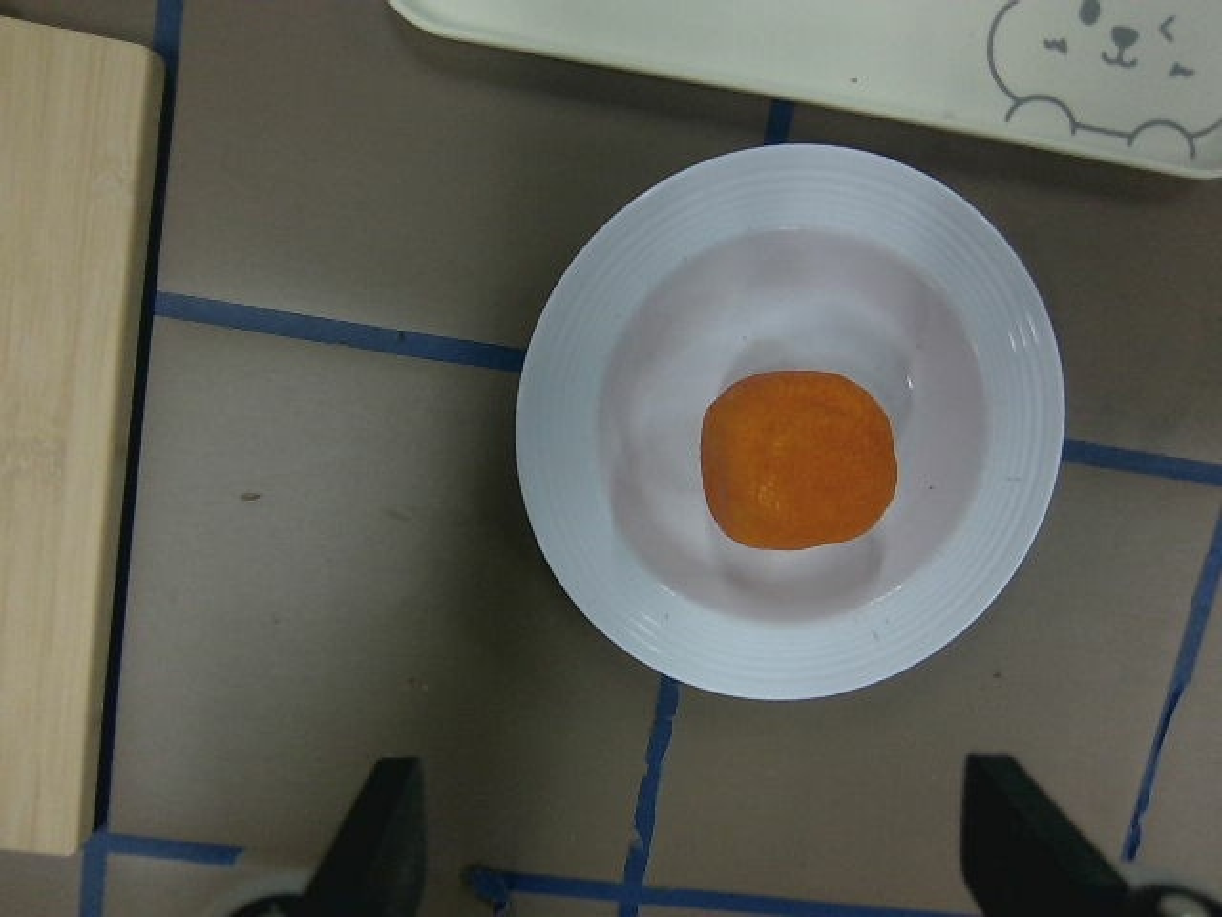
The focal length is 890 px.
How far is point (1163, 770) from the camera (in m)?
0.43
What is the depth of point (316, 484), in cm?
37.1
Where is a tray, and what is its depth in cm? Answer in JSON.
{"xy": [1114, 81], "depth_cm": 37.1}
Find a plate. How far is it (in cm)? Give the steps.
Location: (795, 256)
Edges: (789, 146), (789, 698)
Apparent size = 698 - 146 = 552 px
Physical size: about 22.2 cm
Distance = focal length * physical size / apparent size = 890 * 22.2 / 552 = 35.8 cm
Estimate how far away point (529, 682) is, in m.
0.39
